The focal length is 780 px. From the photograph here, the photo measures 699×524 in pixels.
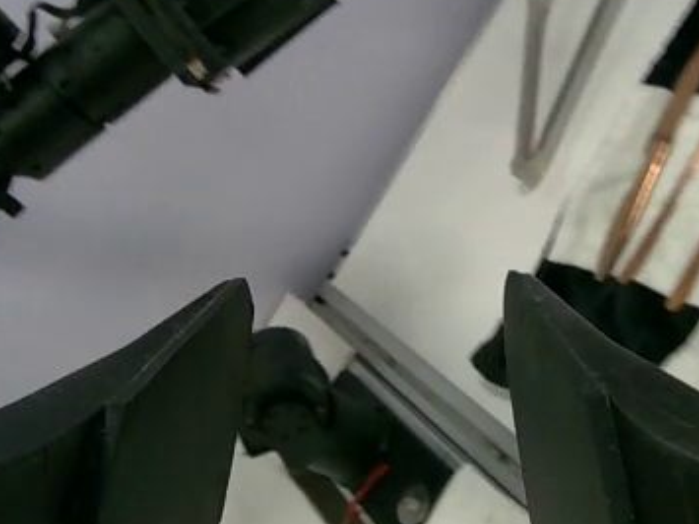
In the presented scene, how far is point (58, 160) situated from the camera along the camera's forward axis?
0.443 m

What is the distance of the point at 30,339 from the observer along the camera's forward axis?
79.8 centimetres

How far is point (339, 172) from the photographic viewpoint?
872mm

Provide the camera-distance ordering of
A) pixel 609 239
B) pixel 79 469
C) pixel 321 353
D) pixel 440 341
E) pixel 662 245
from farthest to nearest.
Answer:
pixel 321 353
pixel 440 341
pixel 609 239
pixel 662 245
pixel 79 469

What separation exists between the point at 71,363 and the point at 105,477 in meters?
0.786

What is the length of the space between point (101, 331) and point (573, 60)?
0.538 metres

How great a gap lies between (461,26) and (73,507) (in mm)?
869

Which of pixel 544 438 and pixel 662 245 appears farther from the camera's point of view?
pixel 662 245

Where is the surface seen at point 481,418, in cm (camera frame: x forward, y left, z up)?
(56.4, -9.5, -11.1)

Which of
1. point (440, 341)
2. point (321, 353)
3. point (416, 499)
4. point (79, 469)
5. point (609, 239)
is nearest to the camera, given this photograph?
point (79, 469)

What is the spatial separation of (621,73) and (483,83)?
0.190 meters

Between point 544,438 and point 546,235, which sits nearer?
point 544,438

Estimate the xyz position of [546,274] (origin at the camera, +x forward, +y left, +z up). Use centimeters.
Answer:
(54.9, -14.0, -0.9)

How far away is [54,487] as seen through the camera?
7.2 cm

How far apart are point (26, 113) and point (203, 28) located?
107mm

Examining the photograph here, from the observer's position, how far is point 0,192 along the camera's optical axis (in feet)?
1.440

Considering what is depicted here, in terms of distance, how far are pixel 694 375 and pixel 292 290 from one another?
0.531m

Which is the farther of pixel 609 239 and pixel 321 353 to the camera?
pixel 321 353

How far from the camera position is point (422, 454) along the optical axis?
1.945 ft

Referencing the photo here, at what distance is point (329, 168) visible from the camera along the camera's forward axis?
866 millimetres

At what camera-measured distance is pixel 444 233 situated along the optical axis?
705 mm

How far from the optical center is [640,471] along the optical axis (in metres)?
0.067

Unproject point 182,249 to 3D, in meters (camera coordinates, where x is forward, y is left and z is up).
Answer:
(0.831, 0.174, 0.015)
